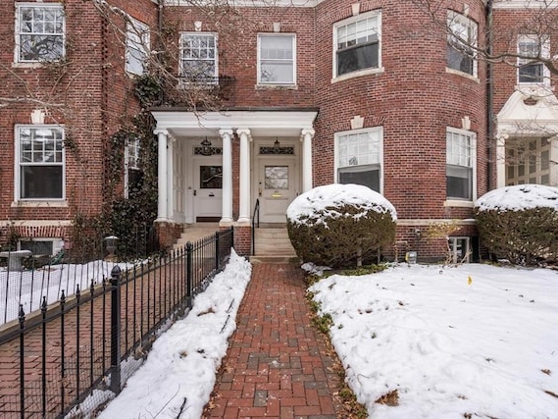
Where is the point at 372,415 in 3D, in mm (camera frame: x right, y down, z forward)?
(728, 1607, 2647)

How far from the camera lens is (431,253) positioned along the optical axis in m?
8.88

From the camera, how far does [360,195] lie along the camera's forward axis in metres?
7.09

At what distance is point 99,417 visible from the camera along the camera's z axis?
259cm

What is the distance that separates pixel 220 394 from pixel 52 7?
11004 mm

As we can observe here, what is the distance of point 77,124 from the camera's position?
9.07 m

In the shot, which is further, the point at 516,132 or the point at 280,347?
the point at 516,132

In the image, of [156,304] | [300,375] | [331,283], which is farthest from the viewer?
[331,283]

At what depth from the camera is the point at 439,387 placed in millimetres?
2786

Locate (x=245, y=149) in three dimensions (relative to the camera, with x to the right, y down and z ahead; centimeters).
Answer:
(-96, -173, 987)

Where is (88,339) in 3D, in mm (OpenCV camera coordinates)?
(-2301, 1566, 4170)

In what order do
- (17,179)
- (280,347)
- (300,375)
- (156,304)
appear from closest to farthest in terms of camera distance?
(300,375) < (280,347) < (156,304) < (17,179)

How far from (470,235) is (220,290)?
7.17 m

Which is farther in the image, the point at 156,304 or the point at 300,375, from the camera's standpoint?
the point at 156,304

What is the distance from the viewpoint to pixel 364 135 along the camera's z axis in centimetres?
962

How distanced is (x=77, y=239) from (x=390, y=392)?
8.71 meters

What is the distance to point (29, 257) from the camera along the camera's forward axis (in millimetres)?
8501

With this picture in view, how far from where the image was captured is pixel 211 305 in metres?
5.05

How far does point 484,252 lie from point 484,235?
118cm

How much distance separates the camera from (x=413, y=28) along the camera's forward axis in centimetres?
910

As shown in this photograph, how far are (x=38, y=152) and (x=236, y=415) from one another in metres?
9.58

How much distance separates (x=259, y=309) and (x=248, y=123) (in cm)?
599

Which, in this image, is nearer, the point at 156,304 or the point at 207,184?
the point at 156,304
